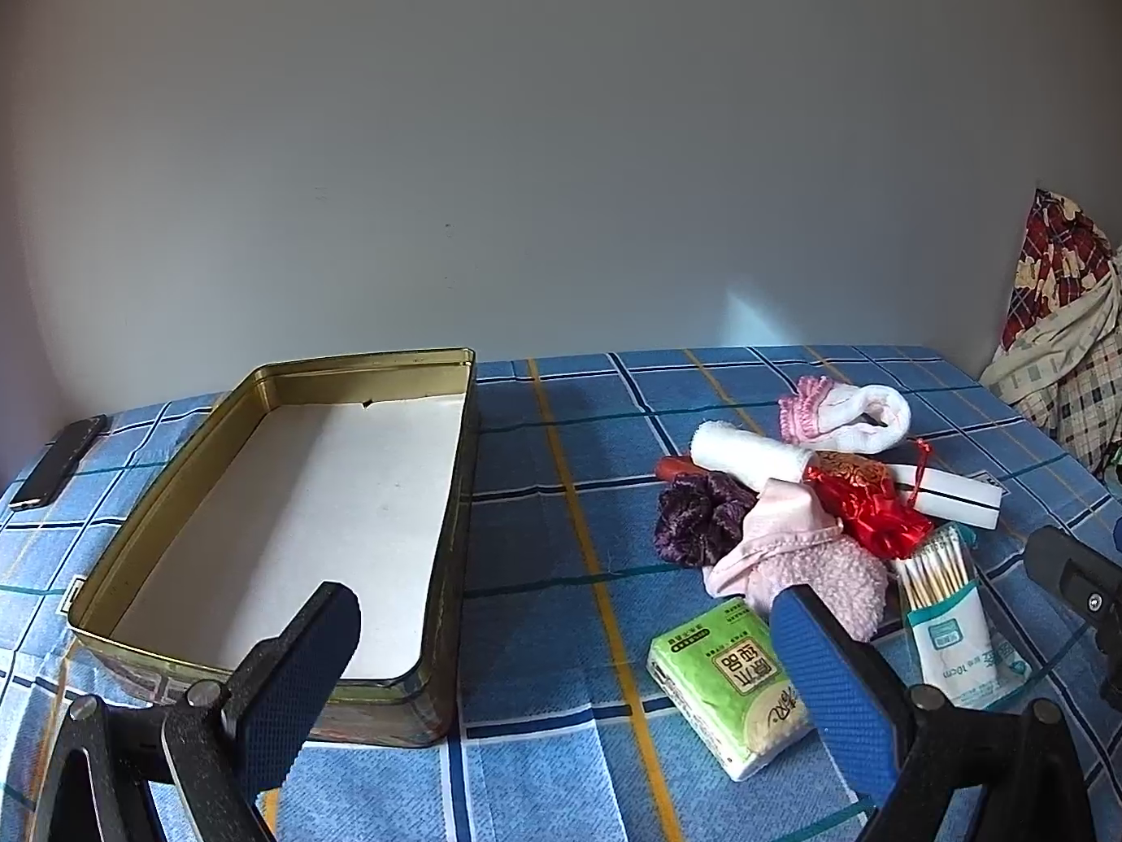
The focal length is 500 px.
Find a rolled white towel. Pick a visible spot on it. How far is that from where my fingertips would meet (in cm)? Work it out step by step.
Where the fingertips would meet: at (561, 573), depth ≈ 13.1 cm
Rolled white towel: at (745, 453), depth ≈ 27.2 cm
Ahead = object depth − fingertip depth = 27.2 − 13.1 = 14.1 cm
Right of the fingertips ≈ 10.5 cm
Down from the fingertips ≈ -2.9 cm
Straight-line distance = √(ahead² + right² + down²) = √(14.1² + 10.5² + (-2.9)²) = 17.8 cm
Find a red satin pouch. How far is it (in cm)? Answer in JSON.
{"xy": [871, 502], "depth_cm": 22.7}
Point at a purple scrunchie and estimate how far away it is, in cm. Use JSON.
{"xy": [701, 514], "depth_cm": 25.1}
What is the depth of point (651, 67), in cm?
34.8
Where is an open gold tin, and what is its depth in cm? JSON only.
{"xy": [176, 469], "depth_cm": 25.0}
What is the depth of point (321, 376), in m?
0.379
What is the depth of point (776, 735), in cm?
14.6
